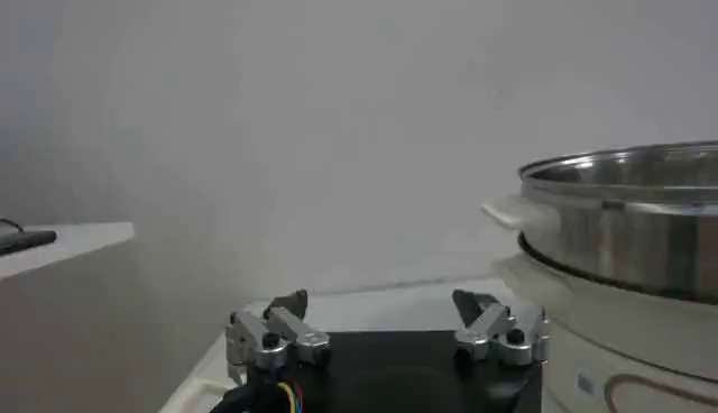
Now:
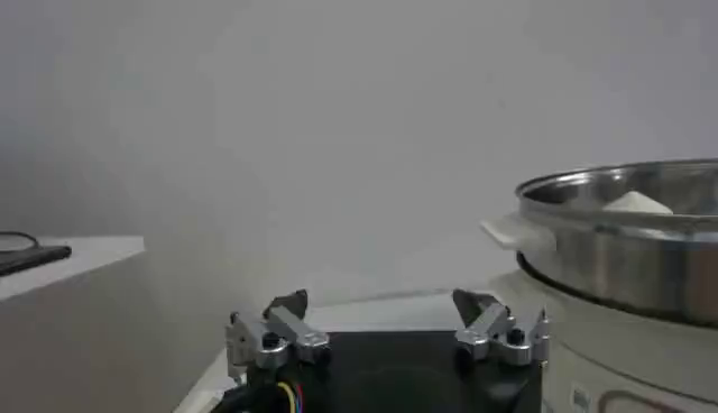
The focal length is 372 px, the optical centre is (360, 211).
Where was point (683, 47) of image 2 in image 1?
[687, 31]
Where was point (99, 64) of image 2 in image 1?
[89, 49]
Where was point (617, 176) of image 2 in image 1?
[621, 160]
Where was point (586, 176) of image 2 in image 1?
[590, 160]
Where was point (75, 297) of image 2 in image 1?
[68, 289]
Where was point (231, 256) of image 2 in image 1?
[226, 246]
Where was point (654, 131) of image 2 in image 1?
[656, 118]
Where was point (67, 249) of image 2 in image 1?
[53, 234]
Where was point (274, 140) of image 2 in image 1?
[269, 128]
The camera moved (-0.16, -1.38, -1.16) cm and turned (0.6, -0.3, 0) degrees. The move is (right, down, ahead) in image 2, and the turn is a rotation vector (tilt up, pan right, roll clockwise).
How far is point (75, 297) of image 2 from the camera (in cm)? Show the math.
Same point in image 1: (68, 289)
Lens distortion: small
With the camera's turn undone = (68, 289) rotated by (-0.6, 0.3, 0) degrees = (70, 293)
Disparity in x = 70 - 75 = -5 px, too small to triangulate
Estimated depth ≈ 76.1 cm
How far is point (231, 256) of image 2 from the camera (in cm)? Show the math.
Same point in image 1: (226, 246)
Lens distortion: small
With the camera's turn undone = (226, 246) rotated by (-0.6, 0.3, 0) degrees = (228, 250)
Disparity in y = 250 - 256 = -6 px, too small to triangulate
Estimated depth ≈ 72.8 cm
